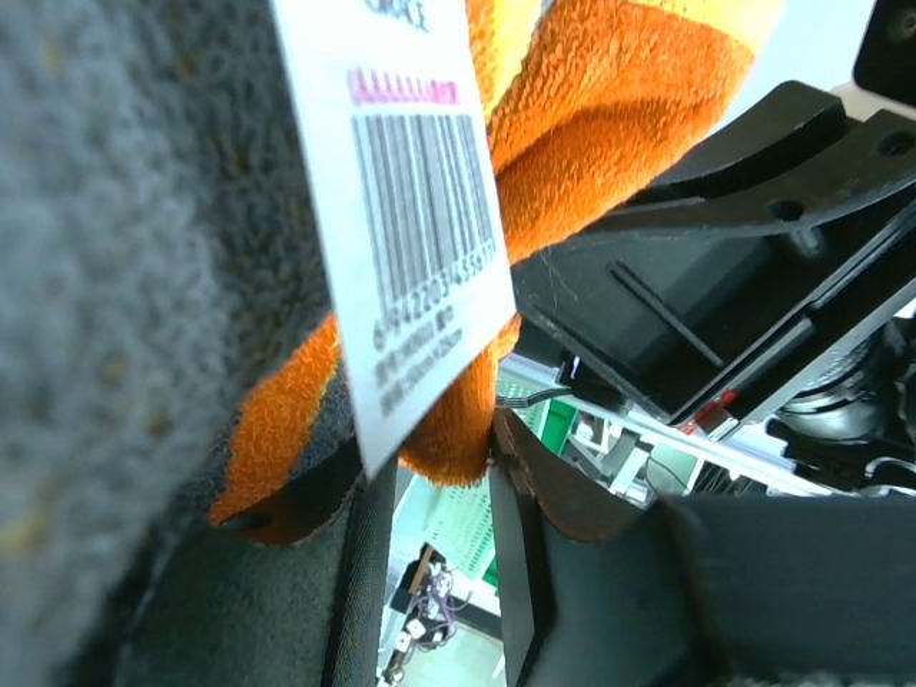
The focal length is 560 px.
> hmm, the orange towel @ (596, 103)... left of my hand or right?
right
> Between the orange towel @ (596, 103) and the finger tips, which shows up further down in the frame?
the finger tips
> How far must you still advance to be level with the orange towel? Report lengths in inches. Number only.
1.1
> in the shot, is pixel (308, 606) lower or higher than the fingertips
lower
